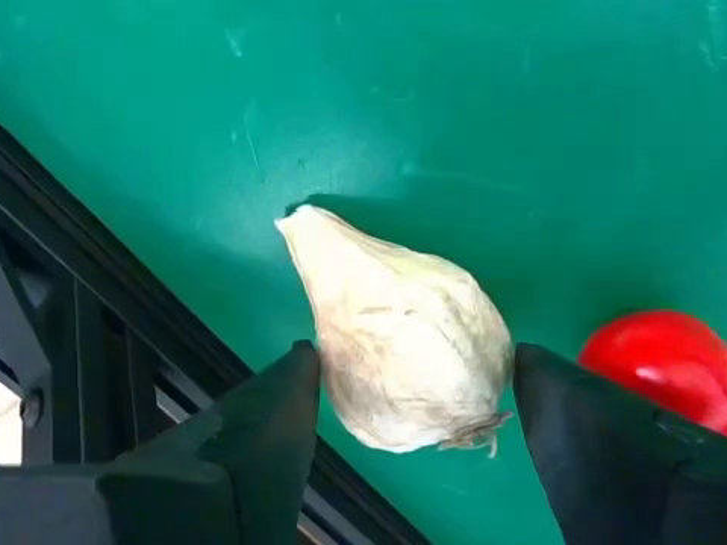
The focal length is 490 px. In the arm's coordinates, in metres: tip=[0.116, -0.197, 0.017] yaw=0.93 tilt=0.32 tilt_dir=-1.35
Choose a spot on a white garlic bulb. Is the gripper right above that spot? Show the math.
White garlic bulb: pixel (406, 348)
Going straight down, the gripper lands at: (419, 362)
Offset right in the image ≈ -0.002 m
Offset up in the image ≈ 0.008 m
Image right, in the arm's axes = (cos(yaw), sin(yaw)) = (cos(0.93), sin(0.93)) = (0.598, 0.802)
Image up, in the arm's axes = (-sin(yaw), cos(yaw)) = (-0.802, 0.598)
Move = offset right × image right + offset up × image up = -0.002 × (0.598, 0.802) + 0.008 × (-0.802, 0.598) = (-0.008, 0.003) m
New position = tip + move = (0.116, -0.197) + (-0.008, 0.003) = (0.108, -0.194) m
Length of the move = √((-0.008)² + 0.003²) = 0.009 m
Lined up (within 0.02 m)? 0.009 < 0.02, so yes
